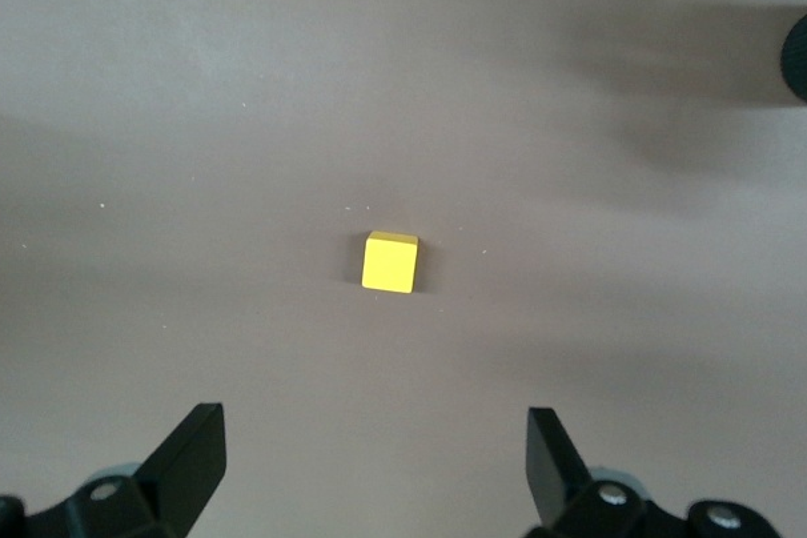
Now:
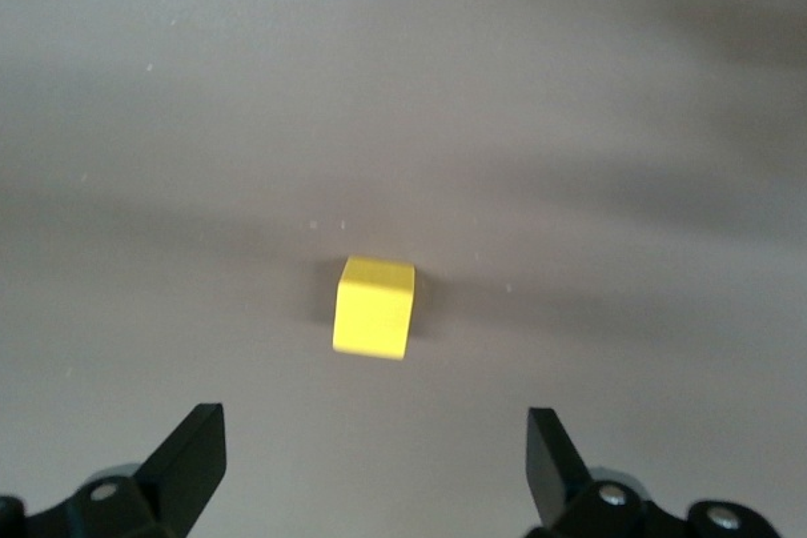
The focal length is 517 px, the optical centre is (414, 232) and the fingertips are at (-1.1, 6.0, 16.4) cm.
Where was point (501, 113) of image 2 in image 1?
[473, 130]
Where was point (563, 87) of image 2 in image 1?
[514, 111]
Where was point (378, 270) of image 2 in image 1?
[393, 236]
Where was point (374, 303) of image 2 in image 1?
[391, 252]
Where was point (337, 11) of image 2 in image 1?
[365, 67]
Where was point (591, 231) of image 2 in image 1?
[542, 209]
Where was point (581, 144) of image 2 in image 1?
[529, 149]
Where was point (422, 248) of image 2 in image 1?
[423, 224]
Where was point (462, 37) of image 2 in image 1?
[445, 81]
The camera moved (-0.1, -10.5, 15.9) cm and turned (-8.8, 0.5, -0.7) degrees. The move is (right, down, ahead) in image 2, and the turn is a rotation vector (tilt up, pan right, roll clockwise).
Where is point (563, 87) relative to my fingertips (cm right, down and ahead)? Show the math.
Same point in image 1: (514, 111)
Lens distortion: small
Corrected for the turn = (514, 111) rotated by (8.8, -0.5, 0.7) degrees = (516, 25)
Disparity in y = 25 - 87 = -62 px
Pixels from centre = 25 - 232 = -207 px
Depth = (focal length × move down - pixels from centre × move ahead) / disparity = (517 × (-10.5) - (-207) × 15.9) / (-62) = (-5428.5 - (-3291.3)) / (-62) = -2137.2 / (-62) = 34.5 cm
Right of the camera = (x - centre x) × depth / focal length = (563 - 414) × 34.5 / 517 = 9.9 cm
Down from the camera = (y - centre y) × depth / focal length = (87 - 232) × 34.5 / 517 = -9.7 cm
From the fingertips = (right, down, depth) - fingertips = (9.9, -9.7, 34.5) - (-1.1, 6.0, 16.4) = (11.0, -15.7, 18.1) cm
Would closing now pinch that exact spot? no
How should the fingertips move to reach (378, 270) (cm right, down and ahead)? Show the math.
Same point in image 1: (393, 236)
Lens distortion: small
Corrected for the turn = (393, 236) rotated by (8.8, -0.5, 0.7) degrees = (389, 156)
Disparity in y = 156 - 270 = -114 px
Pixels from centre = 156 - 232 = -76 px
Depth = (focal length × move down - pixels from centre × move ahead) / disparity = (517 × (-10.5) - (-76) × 15.9) / (-114) = (-5428.5 - (-1208.4)) / (-114) = -4220.1 / (-114) = 37.0 cm
Right of the camera = (x - centre x) × depth / focal length = (378 - 414) × 37.0 / 517 = -2.6 cm
Down from the camera = (y - centre y) × depth / focal length = (270 - 232) × 37.0 / 517 = 2.7 cm
From the fingertips = (right, down, depth) - fingertips = (-2.6, 2.7, 37.0) - (-1.1, 6.0, 16.4) = (-1.5, -3.3, 20.6) cm
Would closing now pinch that exact spot? no
